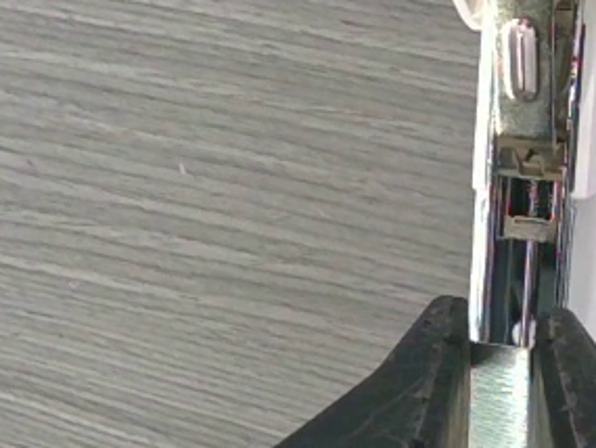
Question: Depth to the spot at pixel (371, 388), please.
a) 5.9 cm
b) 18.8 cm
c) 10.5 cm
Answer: c

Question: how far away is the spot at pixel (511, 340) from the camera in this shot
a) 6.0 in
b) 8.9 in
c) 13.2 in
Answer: a

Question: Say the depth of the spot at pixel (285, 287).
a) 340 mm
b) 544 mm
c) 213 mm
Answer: c

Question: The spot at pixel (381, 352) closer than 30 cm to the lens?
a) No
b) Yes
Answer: b

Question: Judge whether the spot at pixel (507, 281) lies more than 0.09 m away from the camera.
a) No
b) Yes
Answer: b

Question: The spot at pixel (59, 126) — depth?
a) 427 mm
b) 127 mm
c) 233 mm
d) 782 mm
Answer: c

